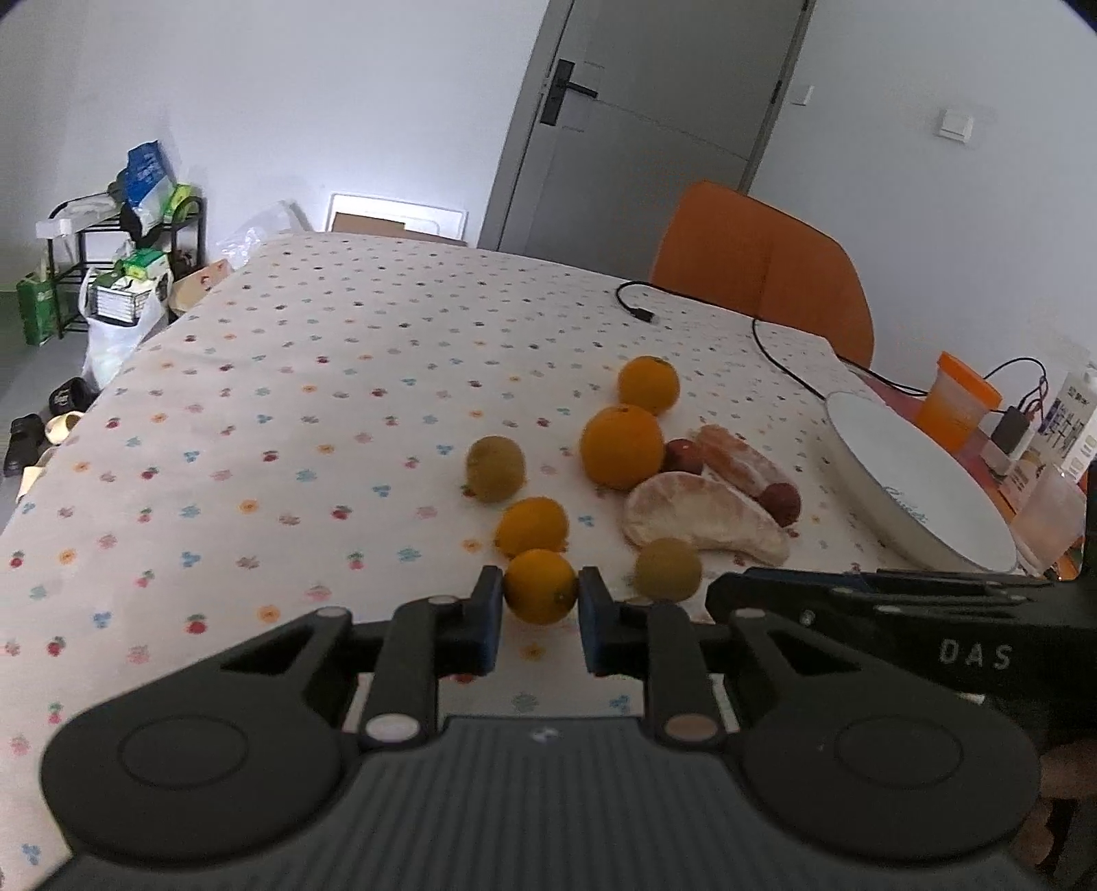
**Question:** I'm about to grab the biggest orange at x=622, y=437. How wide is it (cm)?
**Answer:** 4.0 cm

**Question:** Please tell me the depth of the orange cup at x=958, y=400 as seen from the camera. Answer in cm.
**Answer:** 45.5 cm

